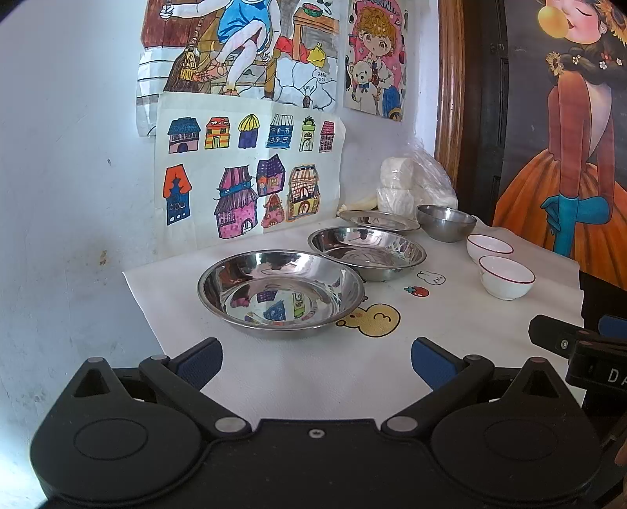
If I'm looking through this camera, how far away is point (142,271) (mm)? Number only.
335

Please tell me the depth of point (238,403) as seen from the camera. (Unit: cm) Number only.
18.5

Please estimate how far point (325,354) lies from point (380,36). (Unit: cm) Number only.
69.4

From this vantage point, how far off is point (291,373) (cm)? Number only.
21.6

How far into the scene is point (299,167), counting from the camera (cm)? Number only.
50.1

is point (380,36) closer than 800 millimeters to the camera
yep

